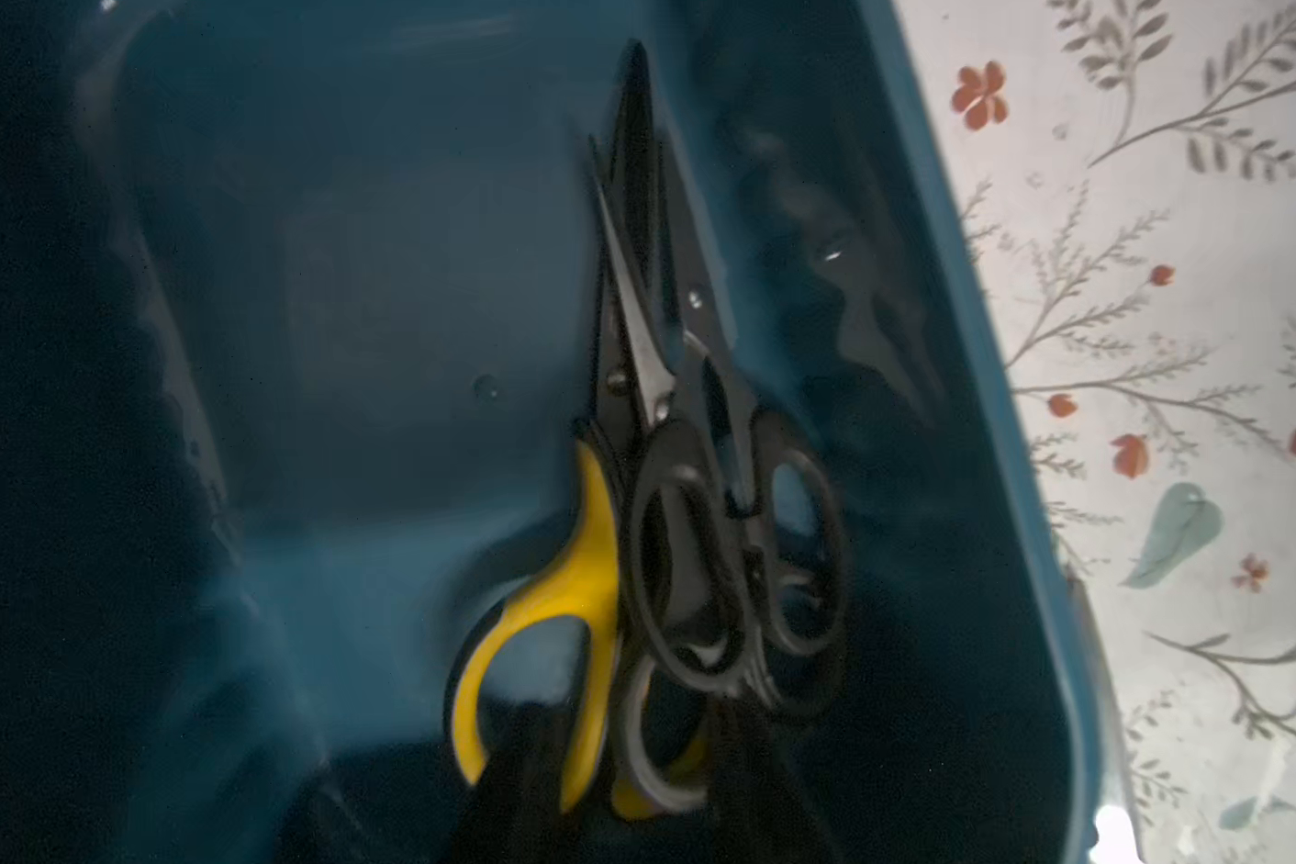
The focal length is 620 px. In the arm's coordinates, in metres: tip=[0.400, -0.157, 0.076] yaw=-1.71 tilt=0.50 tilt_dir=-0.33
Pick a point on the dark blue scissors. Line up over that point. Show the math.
Dark blue scissors: pixel (739, 614)
Going straight down, the gripper lands at: (605, 628)
Gap right in the picture ≈ 0.029 m
Gap up in the picture ≈ 0.005 m
Picture right, in the arm's axes = (cos(yaw), sin(yaw)) = (cos(-1.71), sin(-1.71)) = (-0.139, -0.990)
Picture up, in the arm's axes = (-sin(yaw), cos(yaw)) = (0.990, -0.139)
Move = gap right * picture right + gap up * picture up = 0.029 * (-0.139, -0.990) + 0.005 * (0.990, -0.139) = (0.001, -0.029) m
Target = tip + move = (0.400, -0.157) + (0.001, -0.029) = (0.401, -0.186) m
Distance to move = sqrt(0.001^2 + (-0.029)^2) = 0.029 m
Lined up before the move (within 0.02 m)? 0.029 >= 0.02, so no
